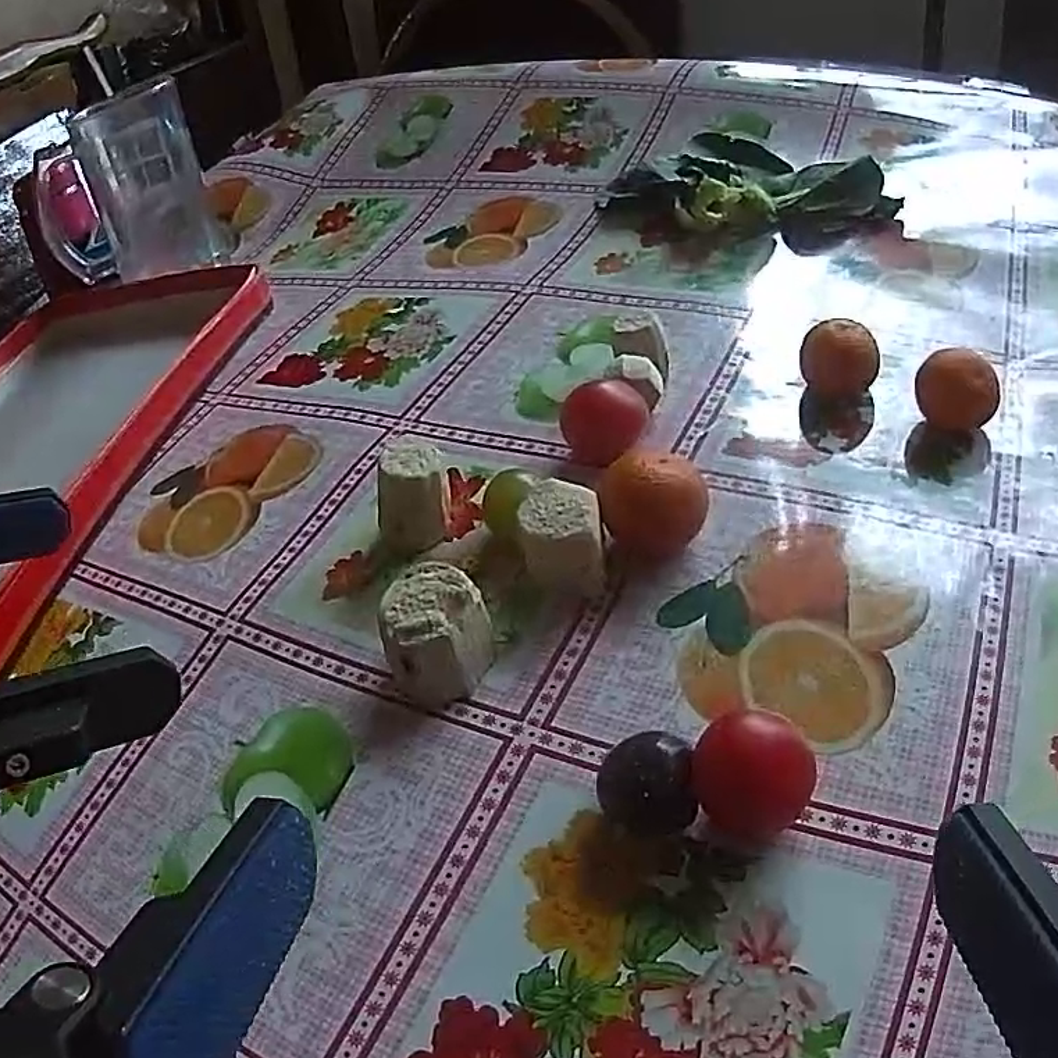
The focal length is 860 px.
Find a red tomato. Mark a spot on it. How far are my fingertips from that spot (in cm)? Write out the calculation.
Where the fingertips would meet: pixel (628, 809), depth ≈ 12.9 cm
Red tomato: pixel (750, 761), depth ≈ 20.4 cm
Ahead = object depth − fingertip depth = 20.4 − 12.9 = 7.5 cm
Right of the fingertips ≈ 3.0 cm
Down from the fingertips ≈ 0.9 cm
Total distance = √(ahead² + right² + down²) = √(7.5² + 3.0² + 0.9²) = 8.1 cm
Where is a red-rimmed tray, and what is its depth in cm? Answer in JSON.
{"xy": [85, 384], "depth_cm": 43.7}
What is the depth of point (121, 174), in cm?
44.7
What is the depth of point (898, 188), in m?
0.462
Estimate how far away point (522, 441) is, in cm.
34.7
